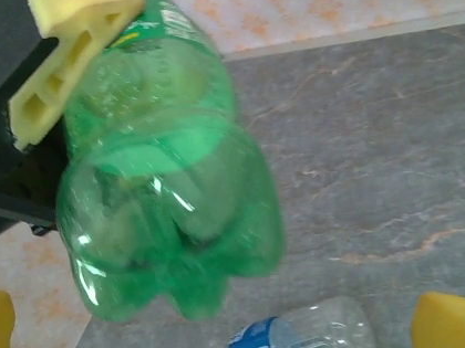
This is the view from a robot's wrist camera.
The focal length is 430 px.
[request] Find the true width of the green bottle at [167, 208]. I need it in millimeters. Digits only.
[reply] 53
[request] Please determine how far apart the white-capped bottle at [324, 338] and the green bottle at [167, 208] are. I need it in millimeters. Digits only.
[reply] 303
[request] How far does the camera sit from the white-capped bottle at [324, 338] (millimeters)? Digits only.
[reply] 350
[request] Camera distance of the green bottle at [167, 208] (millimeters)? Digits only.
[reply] 101
